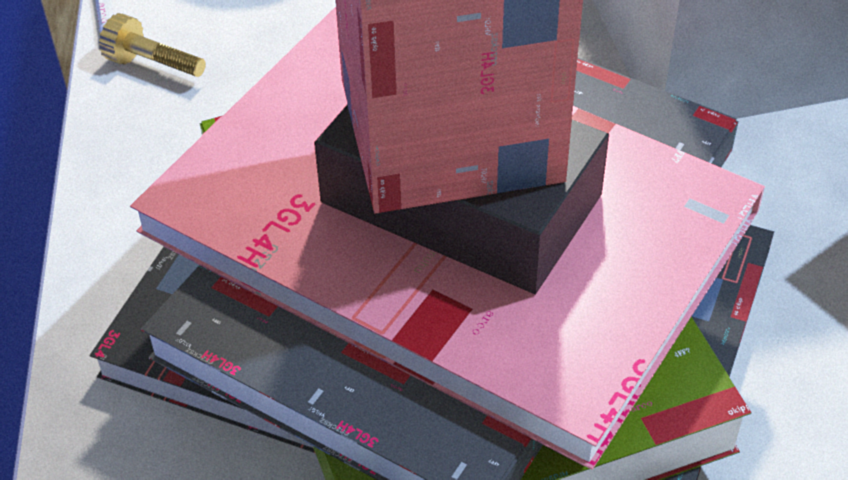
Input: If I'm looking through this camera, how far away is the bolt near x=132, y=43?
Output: Approx. 68 cm
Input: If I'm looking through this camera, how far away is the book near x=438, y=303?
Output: Approx. 49 cm
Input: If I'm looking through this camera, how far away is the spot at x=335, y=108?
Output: Approx. 56 cm
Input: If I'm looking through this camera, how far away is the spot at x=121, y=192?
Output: Approx. 63 cm
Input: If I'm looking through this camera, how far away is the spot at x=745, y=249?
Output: Approx. 58 cm
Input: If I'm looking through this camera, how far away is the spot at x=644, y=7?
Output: Approx. 64 cm
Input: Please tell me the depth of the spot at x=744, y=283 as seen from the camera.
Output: Approx. 57 cm
